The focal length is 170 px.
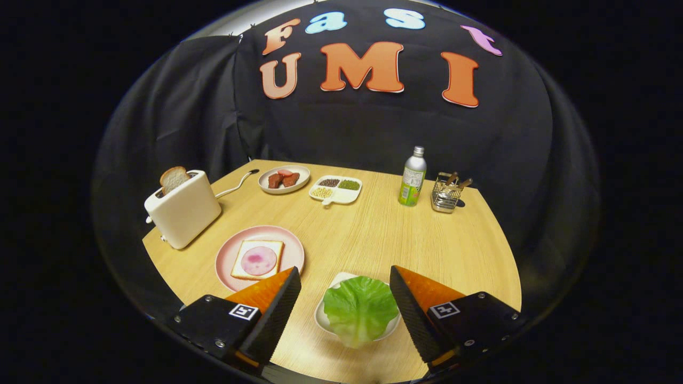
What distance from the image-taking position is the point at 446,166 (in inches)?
25.68

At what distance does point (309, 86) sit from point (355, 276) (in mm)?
871

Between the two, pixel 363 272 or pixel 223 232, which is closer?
pixel 363 272

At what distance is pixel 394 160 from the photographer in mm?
731

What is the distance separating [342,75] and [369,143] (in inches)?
14.90

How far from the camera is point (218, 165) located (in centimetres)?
94.1

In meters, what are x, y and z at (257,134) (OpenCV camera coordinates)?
(-0.597, -0.500, 0.995)

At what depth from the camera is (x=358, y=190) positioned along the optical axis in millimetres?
563

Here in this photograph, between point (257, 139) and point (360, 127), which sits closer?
point (360, 127)

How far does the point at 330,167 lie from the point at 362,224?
420 mm

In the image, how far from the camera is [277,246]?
0.34m

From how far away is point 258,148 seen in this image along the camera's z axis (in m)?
1.06

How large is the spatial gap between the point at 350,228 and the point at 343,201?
11.1 cm

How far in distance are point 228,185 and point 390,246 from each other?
0.68m

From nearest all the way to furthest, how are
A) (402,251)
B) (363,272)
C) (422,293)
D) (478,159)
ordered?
(422,293) → (363,272) → (402,251) → (478,159)

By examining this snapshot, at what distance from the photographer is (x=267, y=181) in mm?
642

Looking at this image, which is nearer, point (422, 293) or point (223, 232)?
point (422, 293)

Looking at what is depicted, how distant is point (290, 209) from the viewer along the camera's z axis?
0.50 metres

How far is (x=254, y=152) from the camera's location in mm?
1067

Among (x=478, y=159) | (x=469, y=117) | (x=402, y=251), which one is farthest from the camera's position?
(x=478, y=159)

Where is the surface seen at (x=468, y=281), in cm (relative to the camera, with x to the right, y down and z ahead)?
(26.0, 20.2, 26.3)

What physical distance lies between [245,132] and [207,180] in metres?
0.82

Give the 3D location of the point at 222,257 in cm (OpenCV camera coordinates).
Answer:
(-26.3, 14.2, 28.1)
